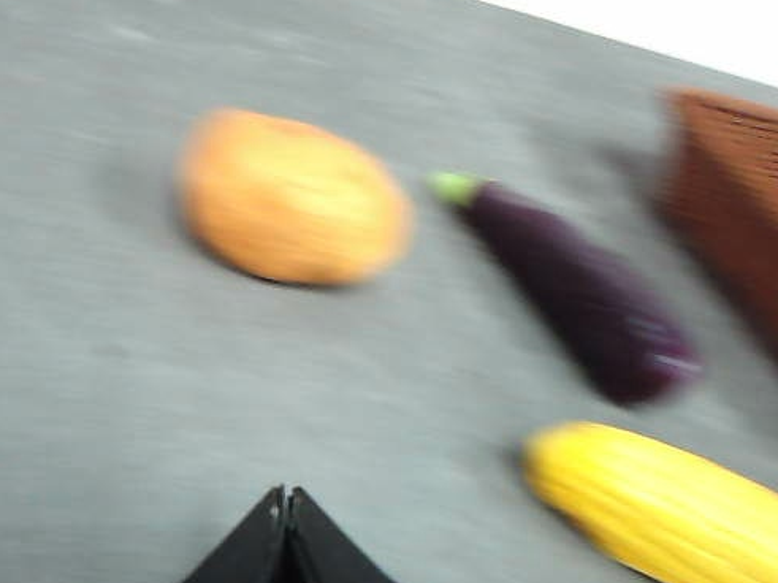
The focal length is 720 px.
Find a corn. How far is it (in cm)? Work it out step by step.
Location: (688, 523)
Opposite edges: (640, 571), (701, 458)
Size in the image = √((701 - 640)² + (571 - 458)²) = 128 px
True size ≈ 4.3 cm
Depth = focal length × true size / size in the image = 720 × 4.3 / 128 = 24.2 cm
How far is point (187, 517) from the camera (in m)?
0.211
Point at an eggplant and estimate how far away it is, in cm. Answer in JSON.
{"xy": [607, 314], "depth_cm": 30.7}
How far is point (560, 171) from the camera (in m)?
0.476
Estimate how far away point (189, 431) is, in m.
0.233
